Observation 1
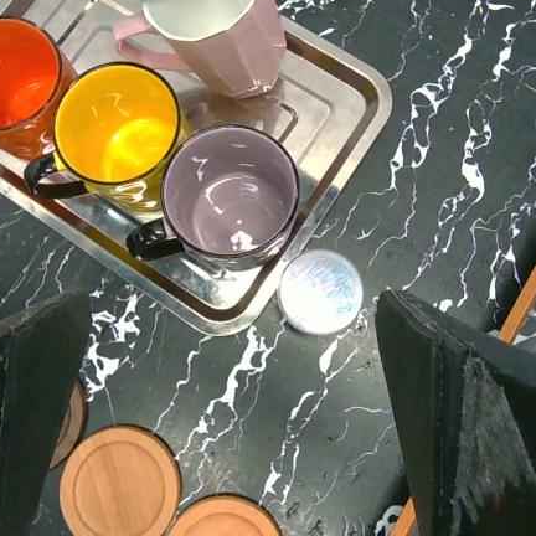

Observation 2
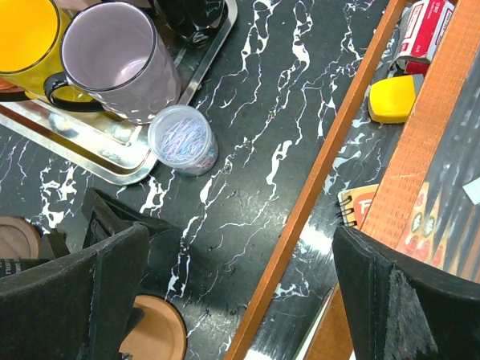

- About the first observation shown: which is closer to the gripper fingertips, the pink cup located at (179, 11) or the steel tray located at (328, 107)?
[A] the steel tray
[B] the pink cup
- [B] the pink cup
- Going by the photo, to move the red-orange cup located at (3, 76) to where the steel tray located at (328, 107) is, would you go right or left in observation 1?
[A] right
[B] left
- [A] right
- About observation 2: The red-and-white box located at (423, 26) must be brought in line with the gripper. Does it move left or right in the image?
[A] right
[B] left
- [B] left
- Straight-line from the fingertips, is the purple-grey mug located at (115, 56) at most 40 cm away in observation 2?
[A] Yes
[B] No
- [A] Yes
